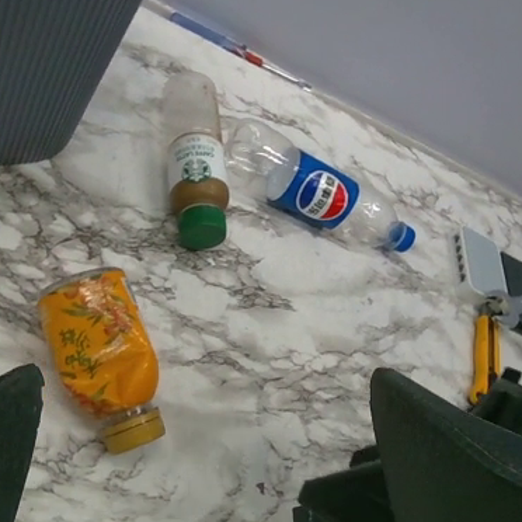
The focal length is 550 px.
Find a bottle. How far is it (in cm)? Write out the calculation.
Pixel: (296, 181)
Edge pixels: (303, 220), (333, 169)
Span in the image = √((333 − 303)² + (220 − 169)²) = 59 px
True span ≈ 5.7 cm
Distance from the camera = focal length × true span / span in the image = 550 × 5.7 / 59 = 53.1 cm
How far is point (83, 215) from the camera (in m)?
0.445
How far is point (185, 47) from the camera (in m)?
0.610
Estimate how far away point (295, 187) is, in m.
0.526
